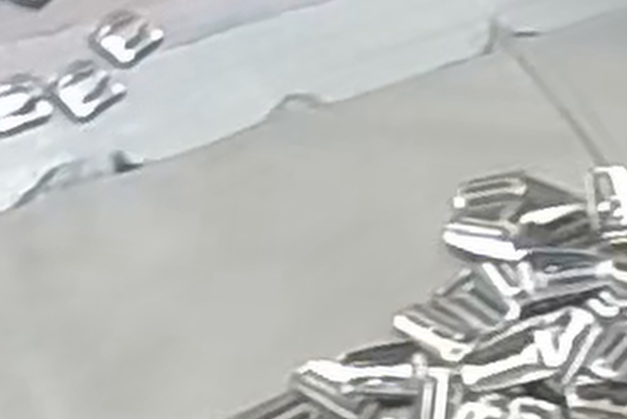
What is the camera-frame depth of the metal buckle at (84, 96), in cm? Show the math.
Edge pixels: (62, 111), (109, 71)
Real span across the view ≈ 3.3 cm
Apparent span = √((109 - 62)² + (111 - 71)²) = 62 px
Focal length ≈ 1260 px
Depth = focal length × real span / apparent span = 1260 × 3.3 / 62 = 67.1 cm
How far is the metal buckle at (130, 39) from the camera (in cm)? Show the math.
Edge pixels: (104, 59), (146, 17)
Real span across the view ≈ 3.2 cm
Apparent span = √((146 - 104)² + (59 - 17)²) = 59 px
Depth = focal length × real span / apparent span = 1260 × 3.2 / 59 = 68.3 cm
